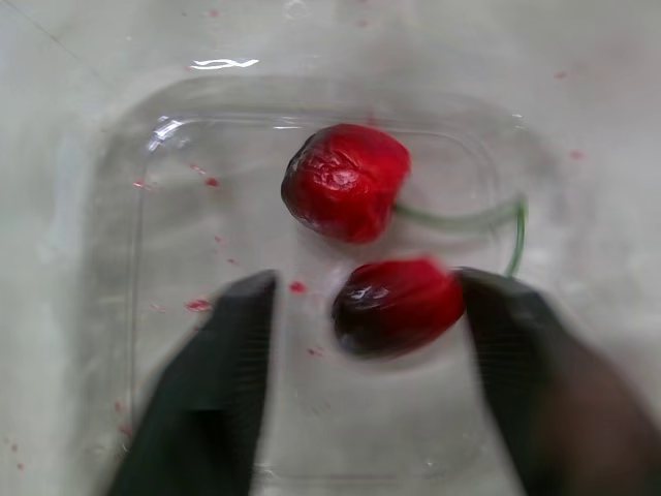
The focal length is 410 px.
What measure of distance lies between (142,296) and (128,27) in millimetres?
75

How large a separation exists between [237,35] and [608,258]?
12.2cm

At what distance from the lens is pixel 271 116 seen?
0.366ft

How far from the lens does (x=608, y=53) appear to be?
0.374 ft

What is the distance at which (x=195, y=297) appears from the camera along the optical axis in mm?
111

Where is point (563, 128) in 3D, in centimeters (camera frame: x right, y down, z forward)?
(6.7, -3.4, 11.3)

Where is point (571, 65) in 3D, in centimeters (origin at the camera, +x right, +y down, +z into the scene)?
(7.0, -5.2, 11.4)

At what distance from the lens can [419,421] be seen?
106 millimetres

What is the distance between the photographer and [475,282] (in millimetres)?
97

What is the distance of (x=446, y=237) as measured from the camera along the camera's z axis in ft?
0.361

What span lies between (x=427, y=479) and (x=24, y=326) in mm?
117

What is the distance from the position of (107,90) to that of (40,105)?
19mm

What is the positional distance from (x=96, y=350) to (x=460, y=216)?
0.347 feet

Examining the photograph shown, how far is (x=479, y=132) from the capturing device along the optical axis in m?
0.112

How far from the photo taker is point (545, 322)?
72 mm

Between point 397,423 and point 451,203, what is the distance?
61 mm

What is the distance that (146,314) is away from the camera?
0.111m

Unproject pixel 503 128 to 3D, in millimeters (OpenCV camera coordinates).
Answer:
(49, -33, 112)
